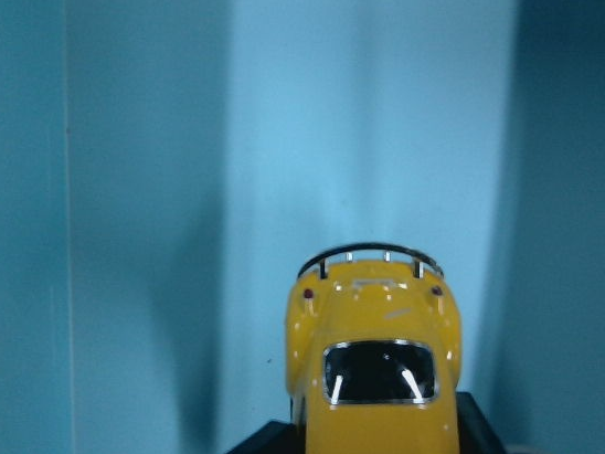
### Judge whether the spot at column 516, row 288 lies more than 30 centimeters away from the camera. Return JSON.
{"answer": false}

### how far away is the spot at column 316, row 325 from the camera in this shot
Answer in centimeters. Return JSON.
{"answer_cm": 14.4}

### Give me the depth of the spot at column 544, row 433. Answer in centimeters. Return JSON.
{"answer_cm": 19.8}

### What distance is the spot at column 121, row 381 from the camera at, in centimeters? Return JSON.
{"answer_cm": 20.4}

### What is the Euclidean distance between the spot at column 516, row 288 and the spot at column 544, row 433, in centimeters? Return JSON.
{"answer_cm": 6.1}

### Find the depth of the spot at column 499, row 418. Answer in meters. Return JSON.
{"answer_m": 0.199}

